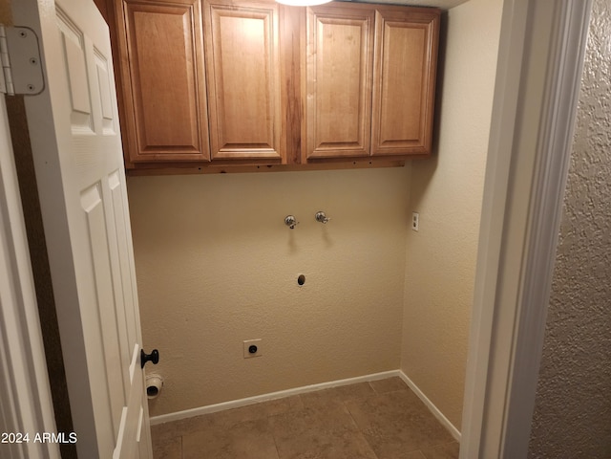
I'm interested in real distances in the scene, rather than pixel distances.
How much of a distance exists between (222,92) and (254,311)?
124cm

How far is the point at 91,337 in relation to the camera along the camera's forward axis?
0.67 meters

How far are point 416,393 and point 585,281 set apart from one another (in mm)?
1930

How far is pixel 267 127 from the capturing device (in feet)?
5.86

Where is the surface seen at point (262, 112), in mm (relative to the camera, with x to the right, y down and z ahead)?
(-201, -541, 1764)

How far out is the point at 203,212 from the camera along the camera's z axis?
2061mm

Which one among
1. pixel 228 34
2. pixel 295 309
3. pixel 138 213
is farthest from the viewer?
pixel 295 309

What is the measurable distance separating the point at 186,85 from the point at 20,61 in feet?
3.99

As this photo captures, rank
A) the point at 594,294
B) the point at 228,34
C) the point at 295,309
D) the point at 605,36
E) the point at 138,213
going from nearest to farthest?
the point at 605,36 < the point at 594,294 < the point at 228,34 < the point at 138,213 < the point at 295,309

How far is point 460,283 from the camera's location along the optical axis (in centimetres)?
201

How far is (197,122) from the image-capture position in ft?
5.56

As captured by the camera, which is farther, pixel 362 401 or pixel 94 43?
pixel 362 401

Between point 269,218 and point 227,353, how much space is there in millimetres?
851

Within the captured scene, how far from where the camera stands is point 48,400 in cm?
56

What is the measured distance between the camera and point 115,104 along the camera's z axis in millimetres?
1126

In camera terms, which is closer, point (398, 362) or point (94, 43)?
point (94, 43)

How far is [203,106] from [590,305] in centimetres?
154

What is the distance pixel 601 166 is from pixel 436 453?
1815 mm

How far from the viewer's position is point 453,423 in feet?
6.98

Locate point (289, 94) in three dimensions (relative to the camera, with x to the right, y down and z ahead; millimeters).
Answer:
(-73, -630, 1776)

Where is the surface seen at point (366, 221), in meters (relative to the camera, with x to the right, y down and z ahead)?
(0.37, -0.05, 2.35)

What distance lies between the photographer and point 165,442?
208 centimetres

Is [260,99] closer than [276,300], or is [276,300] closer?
[260,99]
